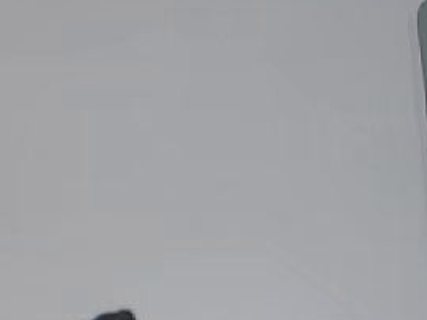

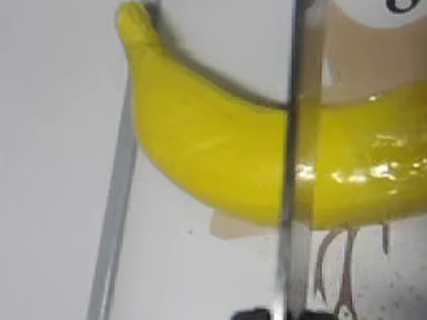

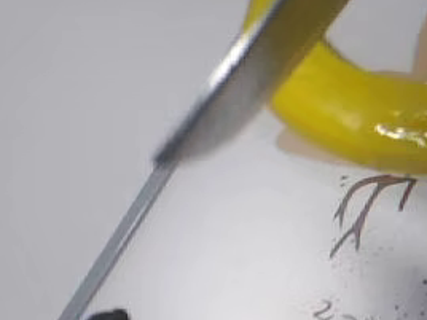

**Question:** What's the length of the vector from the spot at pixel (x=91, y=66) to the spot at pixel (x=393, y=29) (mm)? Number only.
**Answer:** 134

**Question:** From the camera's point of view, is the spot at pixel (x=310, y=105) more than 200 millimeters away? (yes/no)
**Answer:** yes

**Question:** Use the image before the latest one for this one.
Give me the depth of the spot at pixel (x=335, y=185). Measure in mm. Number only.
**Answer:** 205

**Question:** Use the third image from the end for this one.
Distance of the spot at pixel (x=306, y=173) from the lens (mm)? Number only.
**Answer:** 439

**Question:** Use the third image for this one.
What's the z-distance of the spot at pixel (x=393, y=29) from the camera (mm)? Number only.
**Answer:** 315

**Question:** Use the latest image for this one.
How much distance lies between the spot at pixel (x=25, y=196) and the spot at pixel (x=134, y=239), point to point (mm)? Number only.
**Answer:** 58

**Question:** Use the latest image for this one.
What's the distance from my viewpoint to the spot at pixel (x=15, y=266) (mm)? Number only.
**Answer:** 349

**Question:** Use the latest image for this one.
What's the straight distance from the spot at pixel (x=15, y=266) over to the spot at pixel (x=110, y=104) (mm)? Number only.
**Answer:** 82

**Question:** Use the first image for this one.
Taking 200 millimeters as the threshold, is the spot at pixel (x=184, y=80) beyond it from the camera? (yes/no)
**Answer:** yes

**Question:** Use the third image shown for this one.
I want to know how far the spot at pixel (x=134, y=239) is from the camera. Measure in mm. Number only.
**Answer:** 330

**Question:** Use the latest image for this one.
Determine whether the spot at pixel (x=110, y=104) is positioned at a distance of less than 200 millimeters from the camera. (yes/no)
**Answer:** no

